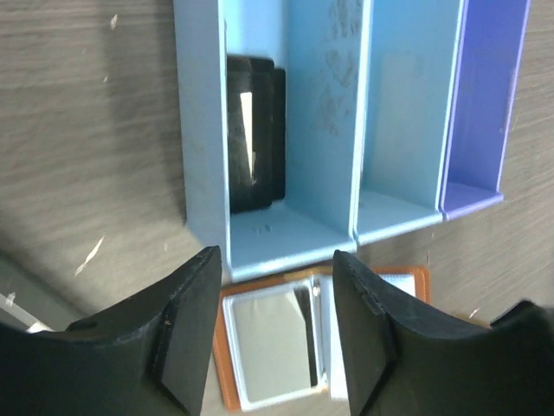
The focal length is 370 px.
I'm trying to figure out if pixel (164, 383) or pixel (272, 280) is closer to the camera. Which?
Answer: pixel (164, 383)
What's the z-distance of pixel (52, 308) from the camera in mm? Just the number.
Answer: 186
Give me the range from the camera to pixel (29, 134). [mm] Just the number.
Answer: 179
